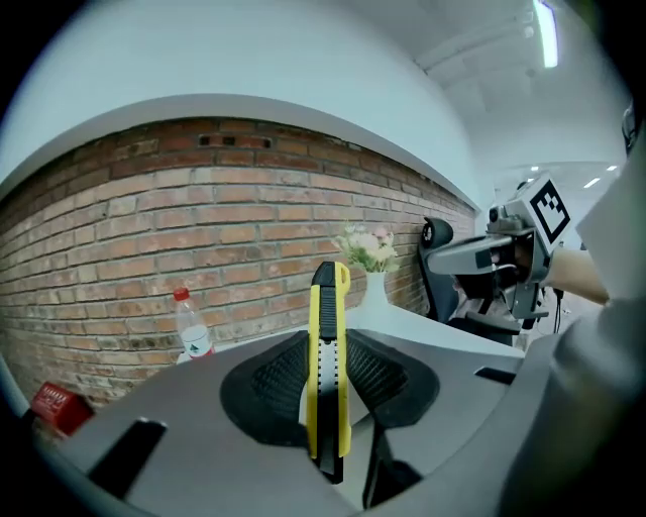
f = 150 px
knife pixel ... (328, 304)
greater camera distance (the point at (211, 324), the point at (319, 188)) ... point at (319, 188)
